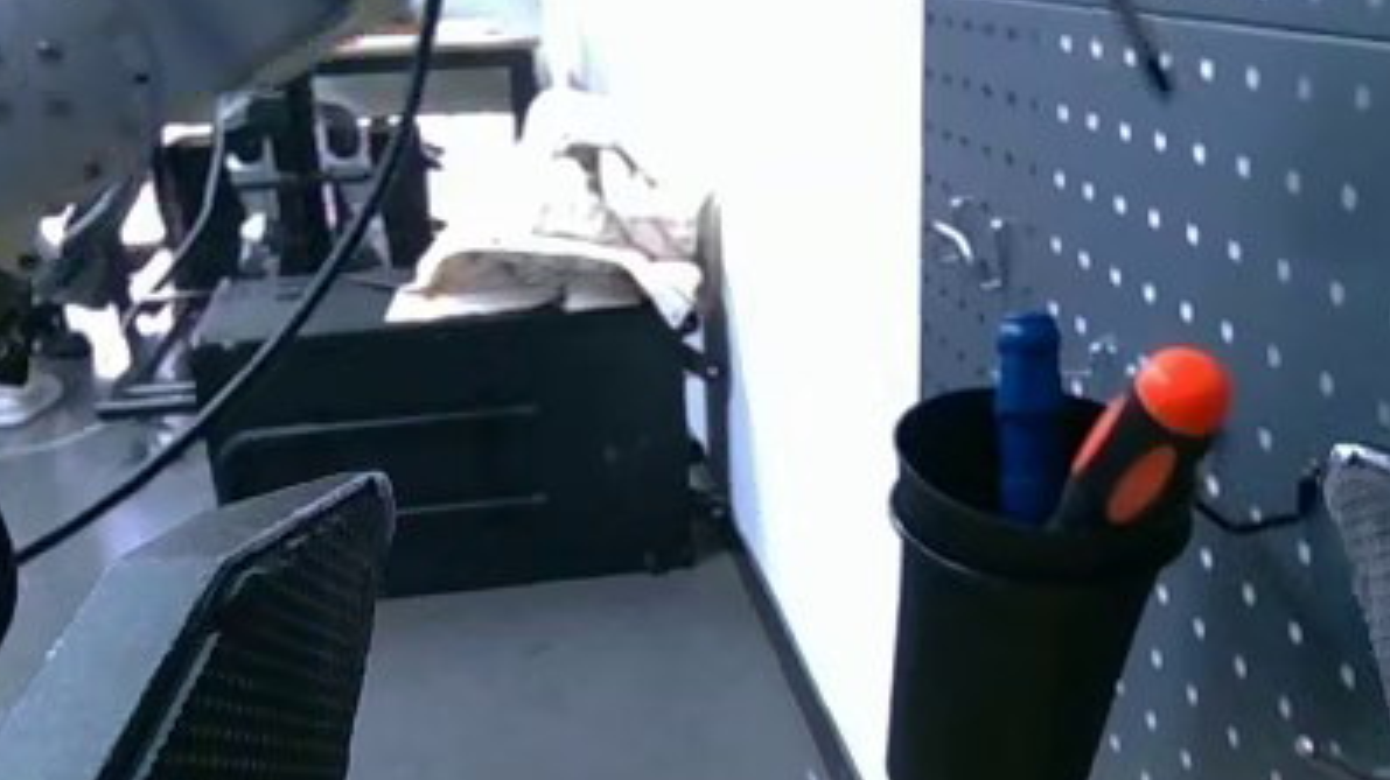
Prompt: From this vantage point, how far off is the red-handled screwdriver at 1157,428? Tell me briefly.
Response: About 0.310 m.

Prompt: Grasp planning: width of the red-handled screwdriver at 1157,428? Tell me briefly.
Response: Something like 0.025 m.

